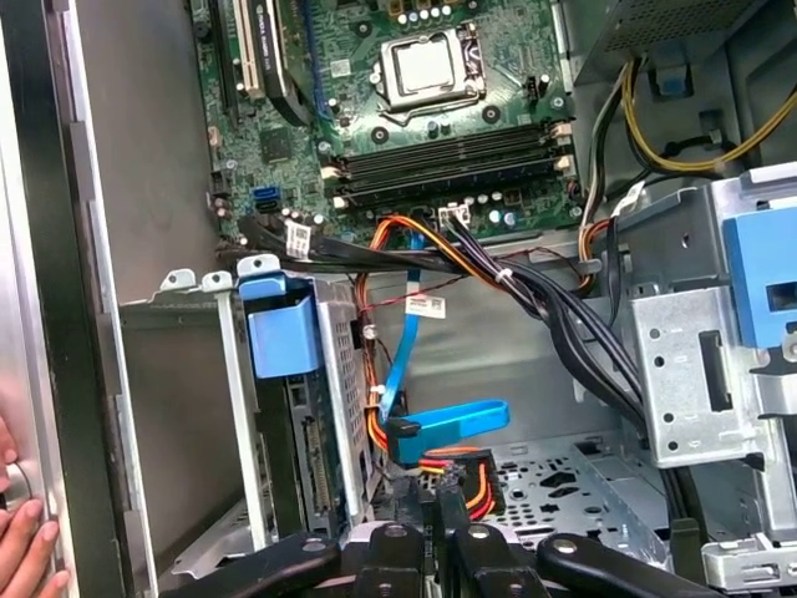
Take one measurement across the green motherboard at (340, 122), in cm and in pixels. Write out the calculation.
True size ≈ 24.3 cm
Edges: (207, 122), (567, 122)
Size in pixels = 567 - 207 = 360 px
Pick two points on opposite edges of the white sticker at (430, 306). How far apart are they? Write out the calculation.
True size ≈ 2.4 cm
Edges: (406, 303), (445, 309)
Size in pixels = √((445 - 406)² + (309 - 303)²) = 39 px
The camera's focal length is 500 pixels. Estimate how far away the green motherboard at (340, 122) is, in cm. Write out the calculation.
Depth = focal length · true size / size in pixels = 500 · 24.3 / 360 = 33.8 cm
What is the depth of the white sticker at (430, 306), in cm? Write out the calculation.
Depth = focal length · true size / size in pixels = 500 · 2.4 / 39 = 30.8 cm
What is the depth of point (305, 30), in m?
0.318
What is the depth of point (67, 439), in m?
0.184
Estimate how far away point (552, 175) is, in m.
0.323
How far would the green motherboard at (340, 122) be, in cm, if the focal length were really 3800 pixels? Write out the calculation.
Depth = focal length · true size / size in pixels = 3800 · 24.3 / 360 = 256.5 cm
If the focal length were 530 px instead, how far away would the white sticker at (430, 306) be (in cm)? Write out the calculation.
Depth = focal length · true size / size in pixels = 530 · 2.4 / 39 = 32.6 cm
